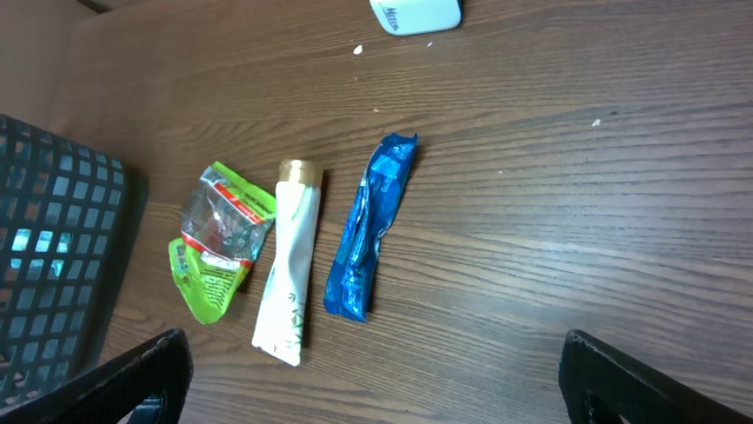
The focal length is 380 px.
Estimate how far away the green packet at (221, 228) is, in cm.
45.0
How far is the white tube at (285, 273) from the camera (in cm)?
40.5
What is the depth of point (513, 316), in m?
0.325
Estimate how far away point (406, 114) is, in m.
0.408
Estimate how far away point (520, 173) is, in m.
0.343
